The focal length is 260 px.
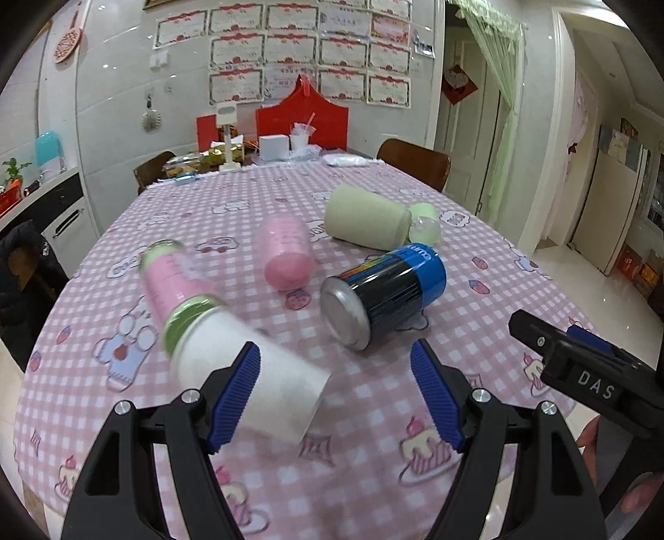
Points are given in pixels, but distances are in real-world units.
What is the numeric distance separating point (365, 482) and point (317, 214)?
409mm

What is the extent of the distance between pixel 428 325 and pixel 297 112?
41.48 inches

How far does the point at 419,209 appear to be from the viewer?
0.35 m

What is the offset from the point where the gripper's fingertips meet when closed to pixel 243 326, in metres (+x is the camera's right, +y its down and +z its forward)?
(-0.060, -0.003, 0.029)

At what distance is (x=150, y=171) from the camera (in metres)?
0.67

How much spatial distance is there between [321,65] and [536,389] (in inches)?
57.33

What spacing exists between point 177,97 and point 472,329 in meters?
1.44

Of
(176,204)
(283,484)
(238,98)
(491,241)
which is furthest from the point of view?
(238,98)

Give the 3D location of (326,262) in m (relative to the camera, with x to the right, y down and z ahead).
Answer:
(-0.010, -0.020, 0.329)

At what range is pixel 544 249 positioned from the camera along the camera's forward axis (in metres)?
2.06

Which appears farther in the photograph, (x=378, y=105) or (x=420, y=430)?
(x=378, y=105)

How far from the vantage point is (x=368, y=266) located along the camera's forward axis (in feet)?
0.69

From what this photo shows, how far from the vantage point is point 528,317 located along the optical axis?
0.12 meters

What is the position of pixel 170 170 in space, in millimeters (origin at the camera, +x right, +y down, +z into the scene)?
(-582, -381, 716)

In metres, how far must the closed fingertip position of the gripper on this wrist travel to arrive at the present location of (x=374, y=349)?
0.10

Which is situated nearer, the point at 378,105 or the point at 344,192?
the point at 344,192

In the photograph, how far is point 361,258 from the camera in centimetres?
33.9

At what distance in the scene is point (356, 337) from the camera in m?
0.19

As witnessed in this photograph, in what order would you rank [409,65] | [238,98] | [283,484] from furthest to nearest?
[409,65] > [238,98] > [283,484]

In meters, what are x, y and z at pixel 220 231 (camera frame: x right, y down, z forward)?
(-0.187, -0.075, 0.386)

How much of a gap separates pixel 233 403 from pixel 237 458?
0.10 m

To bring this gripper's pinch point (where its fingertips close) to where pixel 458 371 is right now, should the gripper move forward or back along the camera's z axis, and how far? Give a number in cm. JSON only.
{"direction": "back", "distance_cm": 4.3}

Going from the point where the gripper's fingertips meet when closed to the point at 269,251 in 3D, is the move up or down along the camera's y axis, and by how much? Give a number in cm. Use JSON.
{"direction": "up", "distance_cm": 6.1}

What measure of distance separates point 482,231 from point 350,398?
422 mm

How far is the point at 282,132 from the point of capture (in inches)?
38.34

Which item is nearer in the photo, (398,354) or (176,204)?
(398,354)

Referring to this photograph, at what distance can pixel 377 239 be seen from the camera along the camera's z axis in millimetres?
326
